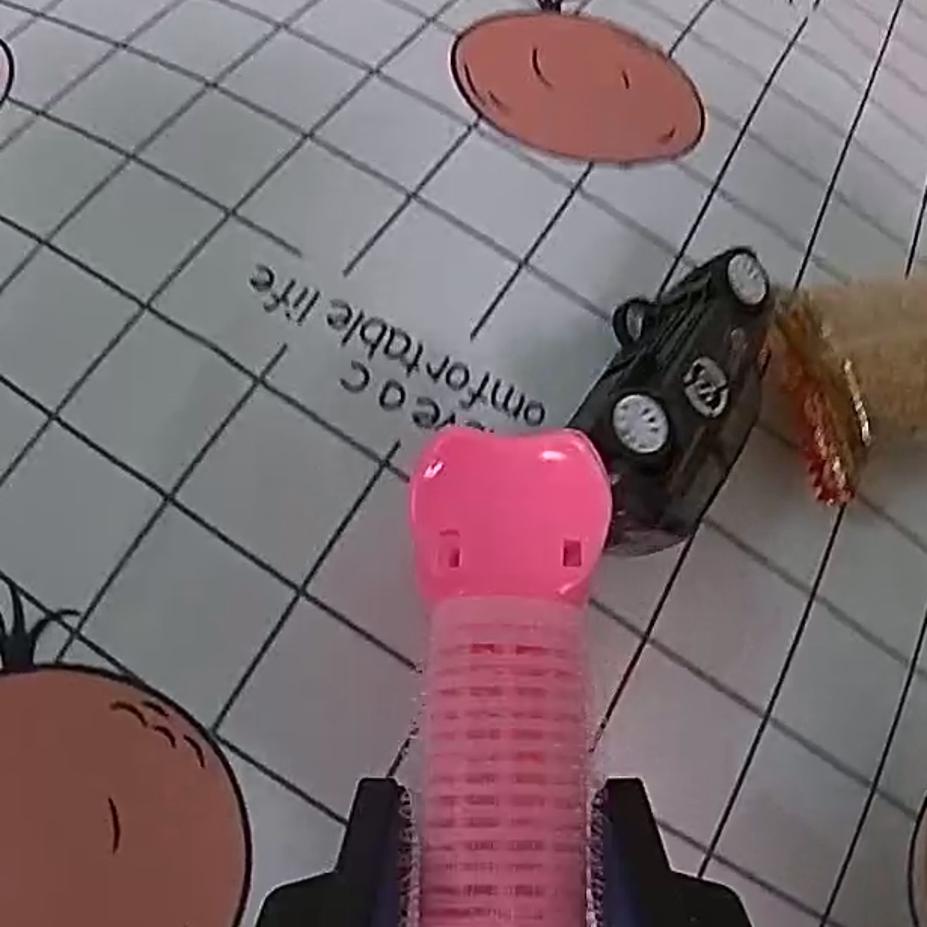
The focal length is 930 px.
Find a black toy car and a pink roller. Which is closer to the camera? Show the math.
Black toy car: at (665, 415), depth ~ 15.1 cm
Pink roller: at (507, 517), depth ~ 12.1 cm
Comparison: 12.1 < 15.1
Closer to the camera: pink roller
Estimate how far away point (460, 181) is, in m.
0.197
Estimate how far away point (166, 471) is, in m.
0.159
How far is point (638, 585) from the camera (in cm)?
17.5
